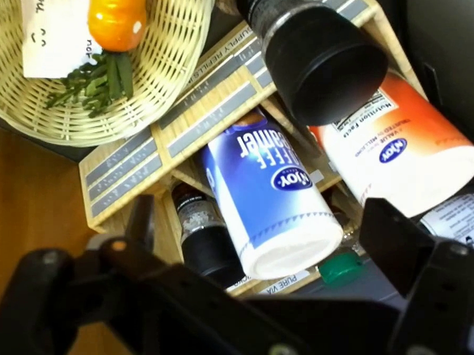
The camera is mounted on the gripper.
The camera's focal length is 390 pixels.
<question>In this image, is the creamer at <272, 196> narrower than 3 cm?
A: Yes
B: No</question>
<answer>B</answer>
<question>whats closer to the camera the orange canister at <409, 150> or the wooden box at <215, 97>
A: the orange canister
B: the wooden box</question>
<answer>A</answer>
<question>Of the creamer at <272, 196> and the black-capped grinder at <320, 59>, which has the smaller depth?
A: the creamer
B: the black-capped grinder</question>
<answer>B</answer>
